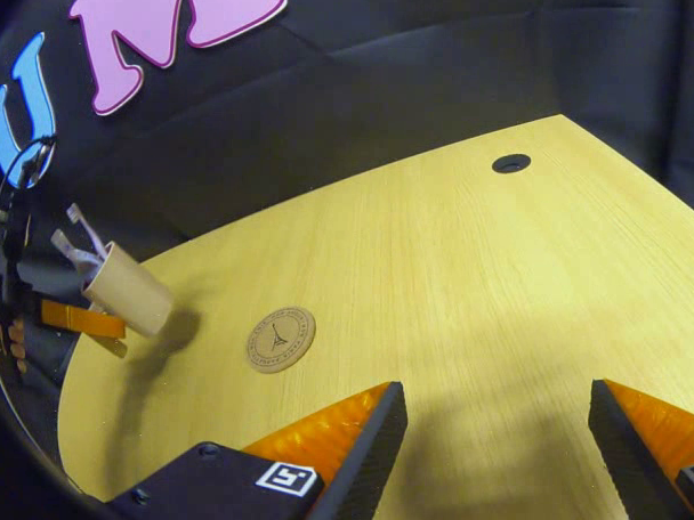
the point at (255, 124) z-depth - 53.0cm
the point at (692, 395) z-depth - 13.5cm
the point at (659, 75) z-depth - 33.2cm
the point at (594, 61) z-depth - 38.4cm
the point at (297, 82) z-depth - 47.6cm
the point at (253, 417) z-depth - 30.7cm
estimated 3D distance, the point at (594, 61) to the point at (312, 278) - 54.2cm
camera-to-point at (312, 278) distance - 43.0cm
